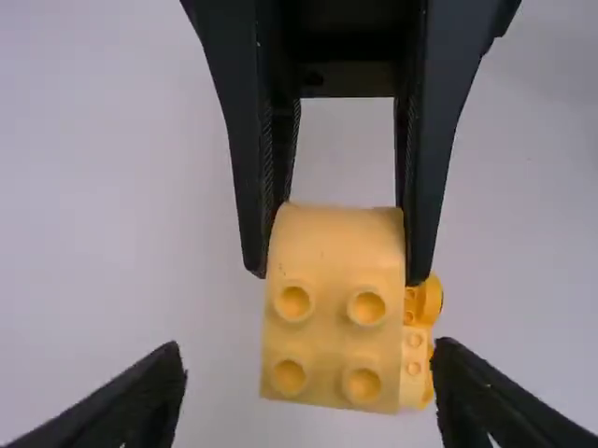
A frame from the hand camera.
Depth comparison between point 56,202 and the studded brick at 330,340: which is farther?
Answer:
point 56,202
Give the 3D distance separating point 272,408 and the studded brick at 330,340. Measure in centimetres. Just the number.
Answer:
18.5
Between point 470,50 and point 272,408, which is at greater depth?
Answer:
point 272,408
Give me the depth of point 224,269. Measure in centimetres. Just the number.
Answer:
26.6
